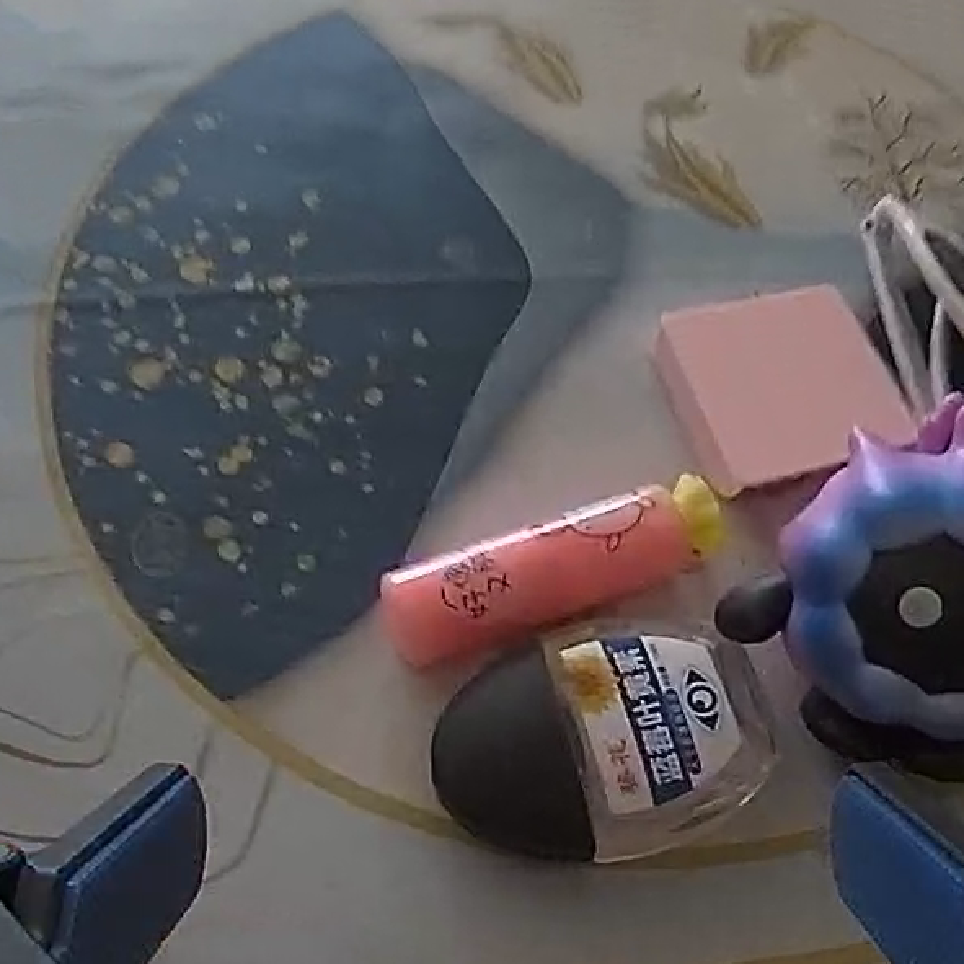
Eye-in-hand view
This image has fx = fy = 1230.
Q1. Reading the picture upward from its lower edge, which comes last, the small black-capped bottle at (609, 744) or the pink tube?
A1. The pink tube.

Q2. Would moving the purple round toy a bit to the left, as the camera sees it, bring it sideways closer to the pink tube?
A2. Yes.

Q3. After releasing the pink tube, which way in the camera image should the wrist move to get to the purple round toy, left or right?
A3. Right.

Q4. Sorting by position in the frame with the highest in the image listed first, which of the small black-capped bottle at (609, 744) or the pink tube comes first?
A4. The pink tube.

